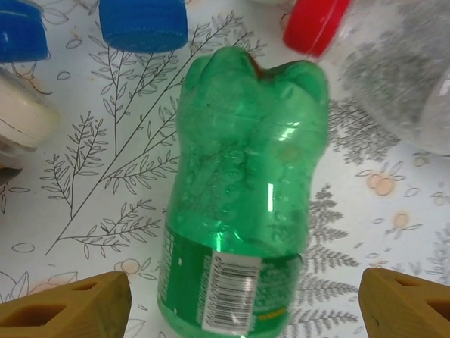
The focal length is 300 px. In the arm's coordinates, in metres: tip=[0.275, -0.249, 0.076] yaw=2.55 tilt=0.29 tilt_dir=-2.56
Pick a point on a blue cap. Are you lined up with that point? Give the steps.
Blue cap: at (142, 17)
Where the gripper would land: (241, 270)
Gap right in the image ≈ -0.031 m
Gap up in the image ≈ 0.087 m
Image right, in the arm's axes = (cos(yaw), sin(yaw)) = (cos(2.55), sin(2.55)) = (-0.830, 0.558)
Image up, in the arm's axes = (-sin(yaw), cos(yaw)) = (-0.558, -0.830)
Move = gap right × image right + gap up × image up = -0.031 × (-0.830, 0.558) + 0.087 × (-0.558, -0.830) = (-0.023, -0.090) m
New position = tip + move = (0.275, -0.249) + (-0.023, -0.090) = (0.252, -0.339) m
Length of the move = √((-0.023)² + (-0.090)²) = 0.093 m
Lined up (within 0.02 m)? 0.093 ≥ 0.02, so no
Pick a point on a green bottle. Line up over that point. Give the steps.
Green bottle: at (242, 189)
Where the gripper would land: (241, 270)
Gap right in the image ≈ 0.002 m
Gap up in the image ≈ 0.028 m
Image right, in the arm's axes = (cos(yaw), sin(yaw)) = (cos(2.55), sin(2.55)) = (-0.830, 0.558)
Image up, in the arm's axes = (-sin(yaw), cos(yaw)) = (-0.558, -0.830)
Move = gap right × image right + gap up × image up = 0.002 × (-0.830, 0.558) + 0.028 × (-0.558, -0.830) = (-0.017, -0.022) m
New position = tip + move = (0.275, -0.249) + (-0.017, -0.022) = (0.258, -0.271) m
Length of the move = √((-0.017)² + (-0.022)²) = 0.028 m
Lined up before moving (within 0.02 m)? 0.028 ≥ 0.02, so no
